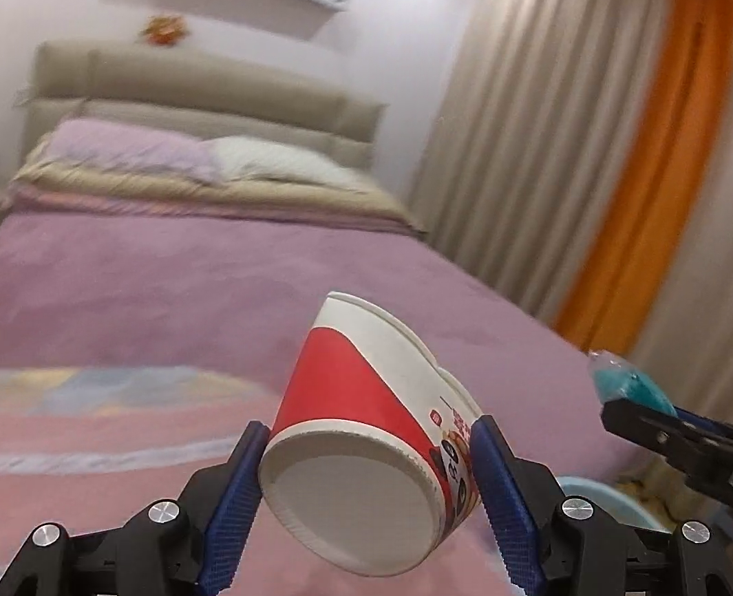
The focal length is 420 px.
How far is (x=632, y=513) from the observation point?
38.0 centimetres

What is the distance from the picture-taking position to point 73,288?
2.429ft

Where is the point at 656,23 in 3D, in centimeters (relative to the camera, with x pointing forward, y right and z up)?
(126.9, 128.8, 127.2)

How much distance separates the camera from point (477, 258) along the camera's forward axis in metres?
2.223

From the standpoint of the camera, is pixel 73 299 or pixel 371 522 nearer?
pixel 371 522

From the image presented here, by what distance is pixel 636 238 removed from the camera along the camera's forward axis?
1518mm

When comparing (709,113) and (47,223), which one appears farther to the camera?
(709,113)

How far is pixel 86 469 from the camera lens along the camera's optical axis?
8.99 inches

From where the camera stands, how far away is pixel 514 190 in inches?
78.83

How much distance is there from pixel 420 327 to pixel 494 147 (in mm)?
1487

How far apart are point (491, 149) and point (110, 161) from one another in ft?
5.999

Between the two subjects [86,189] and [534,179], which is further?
[534,179]

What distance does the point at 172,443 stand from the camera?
0.918 ft

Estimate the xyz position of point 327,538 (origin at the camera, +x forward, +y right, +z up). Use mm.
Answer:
(95, -10, -61)

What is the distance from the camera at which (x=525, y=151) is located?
6.452 ft

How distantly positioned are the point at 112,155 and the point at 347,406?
1.491 m

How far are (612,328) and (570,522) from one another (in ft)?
6.029

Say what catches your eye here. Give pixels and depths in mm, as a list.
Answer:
- bed [236, 294]: 936 mm
